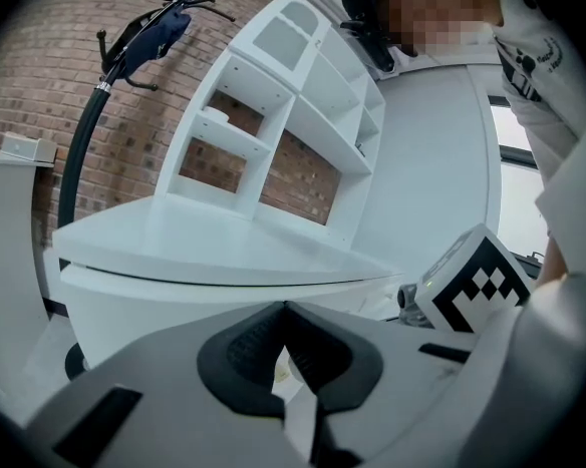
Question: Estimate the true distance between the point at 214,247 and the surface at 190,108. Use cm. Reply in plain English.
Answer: Around 41.9 cm.

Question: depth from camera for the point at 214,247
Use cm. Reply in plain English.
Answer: Around 14.6 cm.

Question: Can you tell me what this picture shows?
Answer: A wide-angle view past a black-tipped gripper shows a white shelving unit against bricks, a stand with dark blue fabric on it, and a person in a white top beside a black-and-white patterned marker.

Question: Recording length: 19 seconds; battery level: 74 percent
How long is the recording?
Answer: The recording is 19 seconds long.

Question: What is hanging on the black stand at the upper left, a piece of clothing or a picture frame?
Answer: Clothing

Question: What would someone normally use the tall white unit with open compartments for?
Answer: It is normally used for storing and displaying things.

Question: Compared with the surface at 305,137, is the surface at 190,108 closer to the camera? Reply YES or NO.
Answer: YES

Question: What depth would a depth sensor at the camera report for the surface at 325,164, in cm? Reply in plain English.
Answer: The depth is 106.0 cm.

